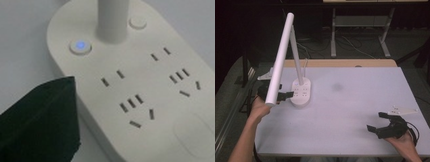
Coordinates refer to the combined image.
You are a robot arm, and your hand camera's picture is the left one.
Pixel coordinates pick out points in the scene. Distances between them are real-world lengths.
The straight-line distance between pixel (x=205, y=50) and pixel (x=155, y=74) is 3.3 in.
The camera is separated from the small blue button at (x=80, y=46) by 8.8 in.
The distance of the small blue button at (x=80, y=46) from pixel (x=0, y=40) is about 3.3 in.
